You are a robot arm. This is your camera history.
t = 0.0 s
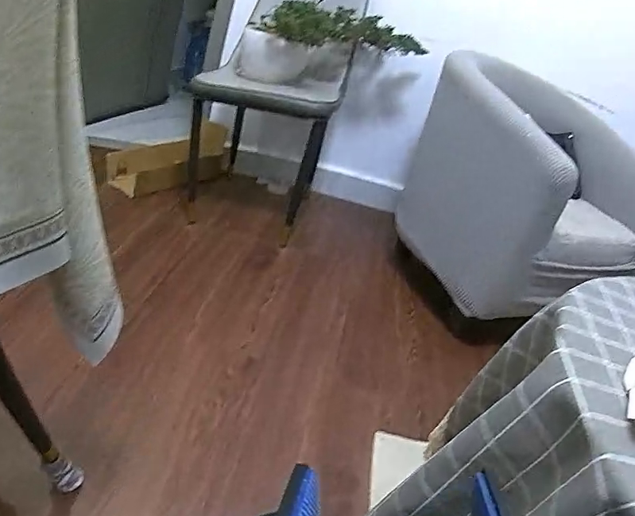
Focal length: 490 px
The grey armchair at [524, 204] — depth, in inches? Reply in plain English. About 38 inches from the camera.
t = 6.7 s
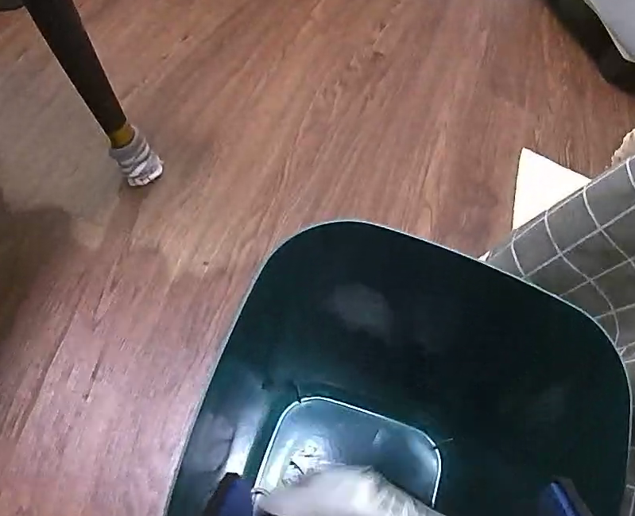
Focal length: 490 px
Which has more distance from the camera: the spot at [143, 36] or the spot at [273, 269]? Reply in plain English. That's the spot at [143, 36].
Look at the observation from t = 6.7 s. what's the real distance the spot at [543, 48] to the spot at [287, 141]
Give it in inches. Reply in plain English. Somewhere around 26 inches.
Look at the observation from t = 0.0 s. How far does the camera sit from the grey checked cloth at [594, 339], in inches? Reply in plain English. About 13 inches.
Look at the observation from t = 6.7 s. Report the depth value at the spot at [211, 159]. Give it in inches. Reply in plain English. Close to 26 inches.
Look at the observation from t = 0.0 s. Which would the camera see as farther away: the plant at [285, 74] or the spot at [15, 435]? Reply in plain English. It would be the plant at [285, 74].
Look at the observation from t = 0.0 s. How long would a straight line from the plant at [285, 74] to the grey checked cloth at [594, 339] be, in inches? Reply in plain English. It's about 48 inches.
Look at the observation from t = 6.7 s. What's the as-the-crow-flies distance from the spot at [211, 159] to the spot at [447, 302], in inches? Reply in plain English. Around 18 inches.
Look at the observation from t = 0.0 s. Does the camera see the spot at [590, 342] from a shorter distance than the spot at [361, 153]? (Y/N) Y
